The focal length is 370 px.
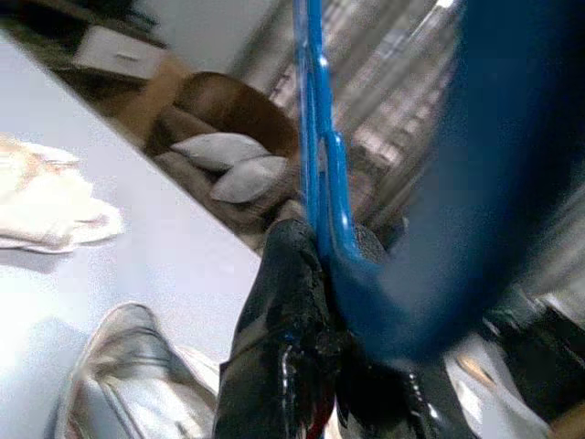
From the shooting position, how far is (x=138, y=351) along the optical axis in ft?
1.016

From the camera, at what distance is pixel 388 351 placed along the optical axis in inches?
2.54

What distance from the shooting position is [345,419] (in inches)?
2.75

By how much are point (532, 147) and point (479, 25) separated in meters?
0.017

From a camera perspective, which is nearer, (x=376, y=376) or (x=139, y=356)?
(x=376, y=376)

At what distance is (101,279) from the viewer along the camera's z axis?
1.340ft

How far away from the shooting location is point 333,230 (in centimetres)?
7.3

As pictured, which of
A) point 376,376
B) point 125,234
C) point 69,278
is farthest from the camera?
point 125,234

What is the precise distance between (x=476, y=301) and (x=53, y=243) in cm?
42.4

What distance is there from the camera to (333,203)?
3.00 inches

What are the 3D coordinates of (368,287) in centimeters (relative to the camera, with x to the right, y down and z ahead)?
(1.4, 1.3, 6.7)

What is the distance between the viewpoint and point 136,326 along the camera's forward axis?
1.071 feet

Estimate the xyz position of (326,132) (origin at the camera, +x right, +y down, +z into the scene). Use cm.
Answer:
(0.9, -1.9, 8.7)

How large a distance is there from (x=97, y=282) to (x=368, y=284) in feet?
1.329

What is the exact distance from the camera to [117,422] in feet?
0.854

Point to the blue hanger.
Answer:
[314,165]
